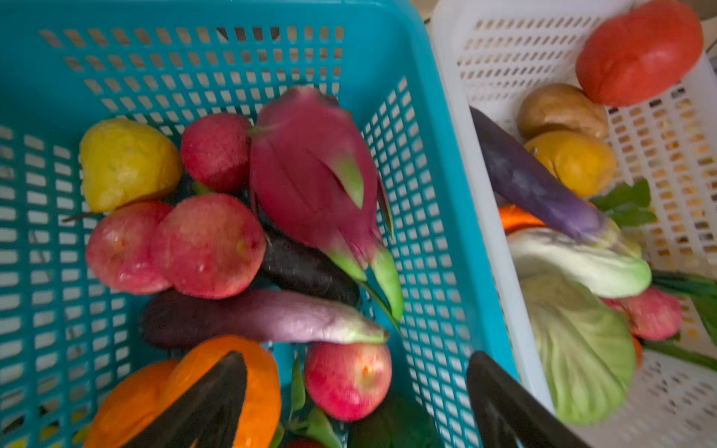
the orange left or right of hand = left
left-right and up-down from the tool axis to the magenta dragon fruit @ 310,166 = 27 mm left / 48 mm up
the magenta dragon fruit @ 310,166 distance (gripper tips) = 105 mm
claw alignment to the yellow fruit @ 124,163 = 146 mm left / 49 mm up
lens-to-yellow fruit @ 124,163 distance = 158 mm
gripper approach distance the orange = 18 mm
